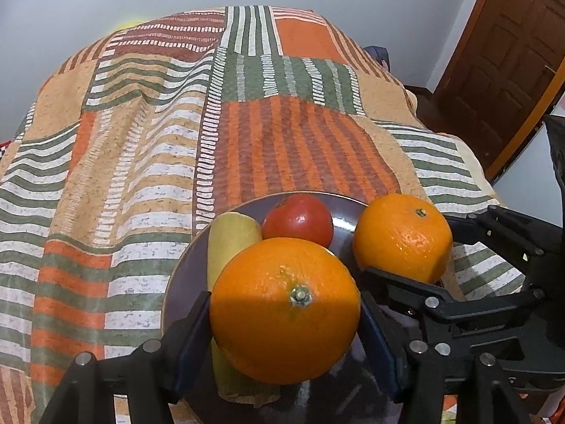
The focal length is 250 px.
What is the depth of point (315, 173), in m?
0.225
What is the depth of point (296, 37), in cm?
36.4
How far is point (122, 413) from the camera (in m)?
0.109
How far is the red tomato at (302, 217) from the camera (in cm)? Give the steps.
Physical size: about 4.2 cm
Opposite edges: (267, 213), (332, 222)
Apparent size = sqrt((332 - 267)^2 + (222 - 213)^2) = 66 px
Distance from the camera = focal length * physical size / apparent size = 250 * 4.2 / 66 = 15.9 cm
